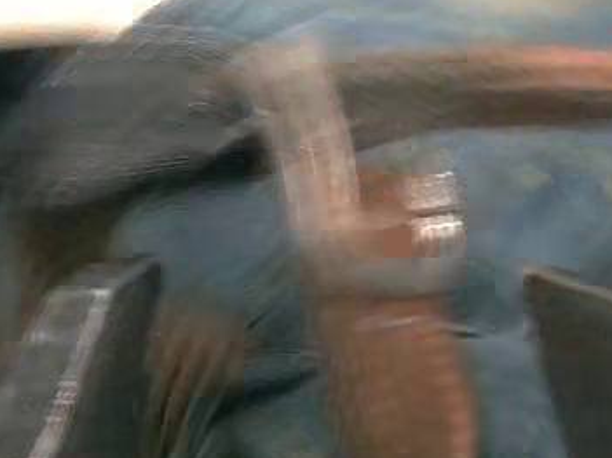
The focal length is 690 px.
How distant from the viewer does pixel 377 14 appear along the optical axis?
0.307 metres

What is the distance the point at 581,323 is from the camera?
0.088 metres

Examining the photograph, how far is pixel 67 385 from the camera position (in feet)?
0.216

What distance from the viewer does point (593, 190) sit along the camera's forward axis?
0.205 m

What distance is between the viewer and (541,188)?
0.675ft

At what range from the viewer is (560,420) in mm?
92

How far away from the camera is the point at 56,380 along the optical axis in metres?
0.066

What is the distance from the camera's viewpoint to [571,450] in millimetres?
90
